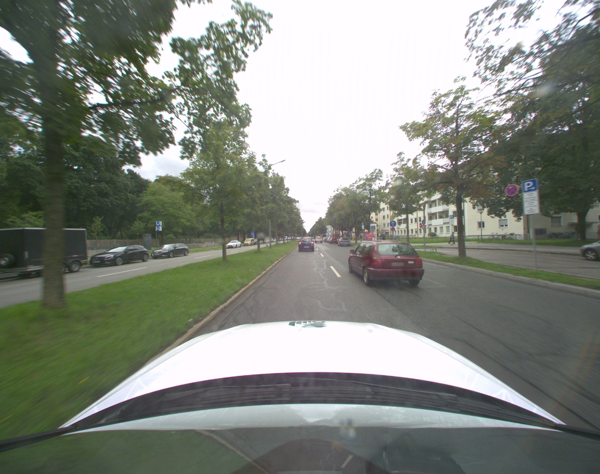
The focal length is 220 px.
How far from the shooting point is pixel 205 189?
10493 mm

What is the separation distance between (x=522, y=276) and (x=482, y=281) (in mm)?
1518

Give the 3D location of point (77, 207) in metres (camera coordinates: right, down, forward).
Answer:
(-34.86, -4.29, 34.46)

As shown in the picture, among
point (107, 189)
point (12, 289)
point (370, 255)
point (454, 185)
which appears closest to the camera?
point (370, 255)

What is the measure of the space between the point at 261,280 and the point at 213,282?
174cm

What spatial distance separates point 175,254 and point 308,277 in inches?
783

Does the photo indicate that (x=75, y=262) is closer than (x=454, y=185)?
No

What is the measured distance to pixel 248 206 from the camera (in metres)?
11.6

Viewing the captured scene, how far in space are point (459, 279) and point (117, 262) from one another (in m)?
20.9

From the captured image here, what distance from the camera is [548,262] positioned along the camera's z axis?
39.3 feet

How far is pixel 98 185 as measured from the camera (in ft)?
118

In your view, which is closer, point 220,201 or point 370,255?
point 370,255

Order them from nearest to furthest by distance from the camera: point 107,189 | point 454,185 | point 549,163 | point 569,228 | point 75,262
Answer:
point 454,185, point 75,262, point 549,163, point 569,228, point 107,189

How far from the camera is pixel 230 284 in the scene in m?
6.28

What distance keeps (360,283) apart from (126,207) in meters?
53.2

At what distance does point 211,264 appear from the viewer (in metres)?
11.3

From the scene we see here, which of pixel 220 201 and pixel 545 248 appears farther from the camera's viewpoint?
pixel 545 248

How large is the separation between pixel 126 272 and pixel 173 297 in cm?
921

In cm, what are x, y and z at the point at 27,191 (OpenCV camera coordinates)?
(-3971, -623, 3223)

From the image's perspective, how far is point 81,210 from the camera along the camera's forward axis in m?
36.7

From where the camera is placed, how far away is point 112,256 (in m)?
16.2

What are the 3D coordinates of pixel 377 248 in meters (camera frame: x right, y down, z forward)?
(2.05, 0.35, 6.30)

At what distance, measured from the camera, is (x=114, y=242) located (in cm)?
3966
